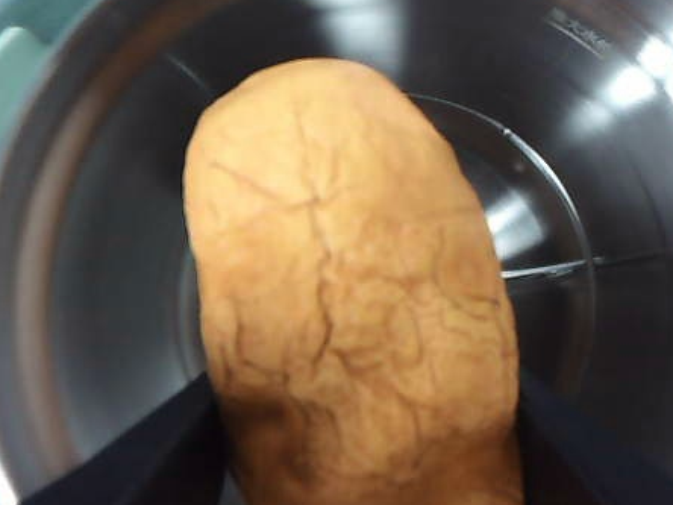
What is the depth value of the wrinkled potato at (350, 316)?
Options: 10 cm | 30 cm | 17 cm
10 cm
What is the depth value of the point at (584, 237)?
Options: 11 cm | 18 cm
18 cm
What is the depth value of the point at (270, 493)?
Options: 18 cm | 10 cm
10 cm
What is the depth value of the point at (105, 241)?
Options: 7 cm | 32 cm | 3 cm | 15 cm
15 cm
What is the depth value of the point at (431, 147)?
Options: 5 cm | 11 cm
11 cm
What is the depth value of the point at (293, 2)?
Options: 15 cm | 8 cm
15 cm
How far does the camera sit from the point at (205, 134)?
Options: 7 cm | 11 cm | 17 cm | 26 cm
11 cm
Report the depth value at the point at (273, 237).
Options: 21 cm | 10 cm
10 cm
